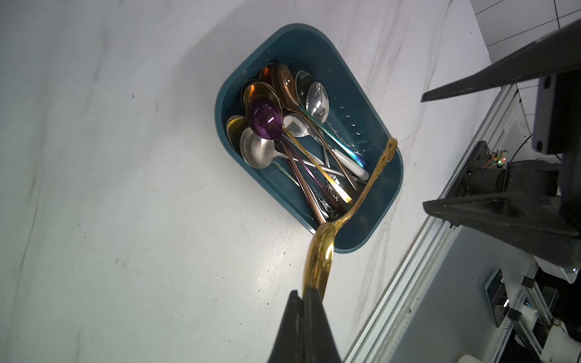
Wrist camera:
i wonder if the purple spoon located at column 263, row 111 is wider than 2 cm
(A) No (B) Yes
B
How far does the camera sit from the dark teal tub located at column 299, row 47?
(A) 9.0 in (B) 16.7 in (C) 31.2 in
A
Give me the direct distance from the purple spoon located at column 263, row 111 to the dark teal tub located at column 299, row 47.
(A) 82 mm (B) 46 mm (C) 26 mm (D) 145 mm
A
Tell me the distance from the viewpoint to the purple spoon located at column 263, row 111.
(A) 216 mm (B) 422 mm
A
